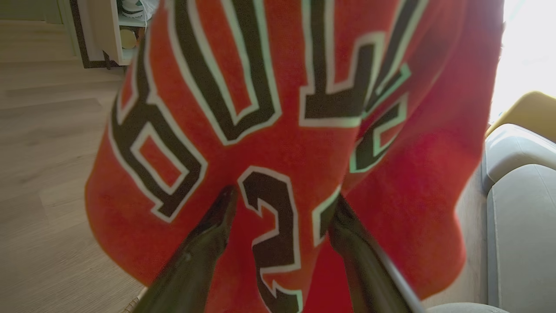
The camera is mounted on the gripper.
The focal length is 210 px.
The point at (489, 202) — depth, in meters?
1.182 m
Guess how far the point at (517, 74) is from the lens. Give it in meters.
2.647 m
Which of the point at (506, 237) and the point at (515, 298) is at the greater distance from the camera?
The point at (506, 237)
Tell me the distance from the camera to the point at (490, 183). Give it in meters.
1.370 m
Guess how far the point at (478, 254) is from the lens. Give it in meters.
0.941 m
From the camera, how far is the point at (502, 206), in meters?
1.011 m
